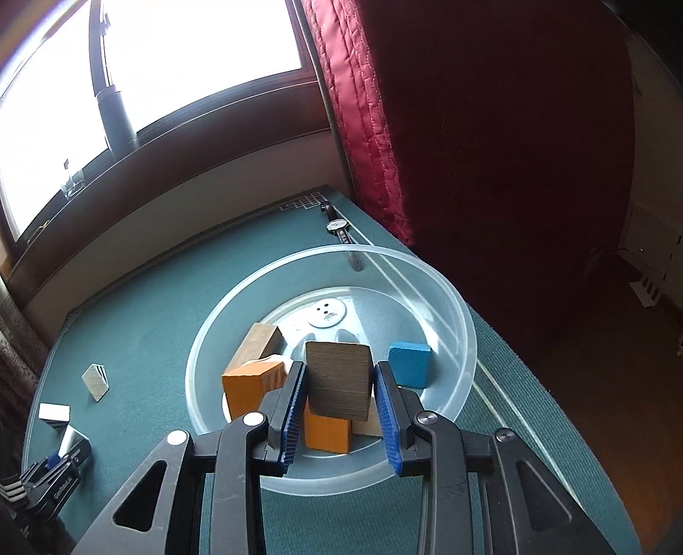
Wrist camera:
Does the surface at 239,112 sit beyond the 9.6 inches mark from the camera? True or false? True.
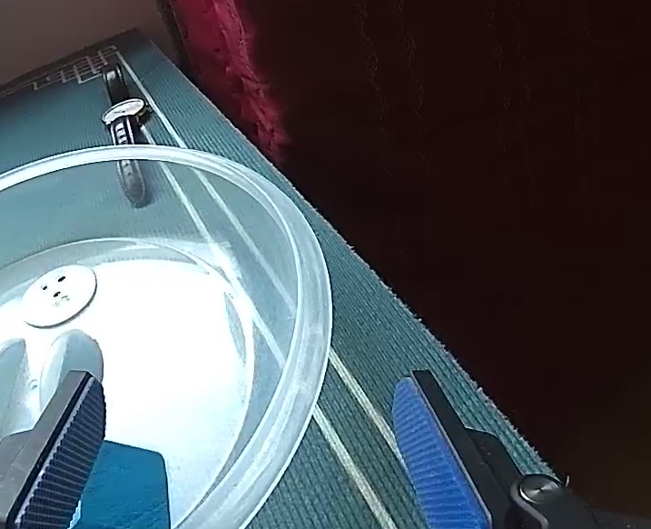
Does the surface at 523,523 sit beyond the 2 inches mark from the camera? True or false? True.
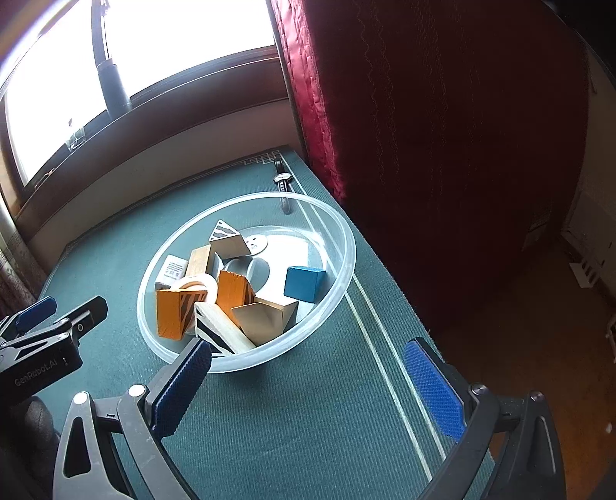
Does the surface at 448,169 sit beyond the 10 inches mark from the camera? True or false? True.
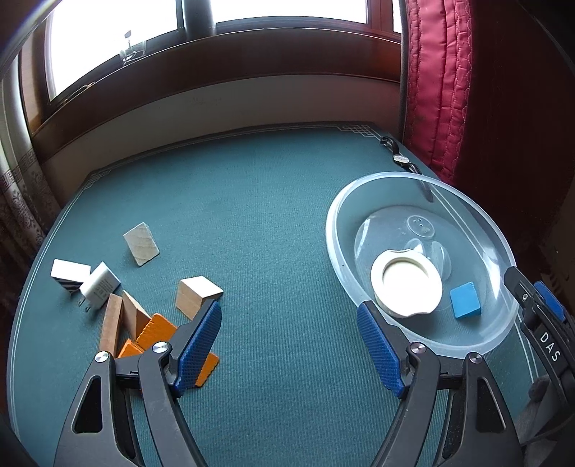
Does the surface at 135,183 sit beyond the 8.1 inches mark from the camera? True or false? True.
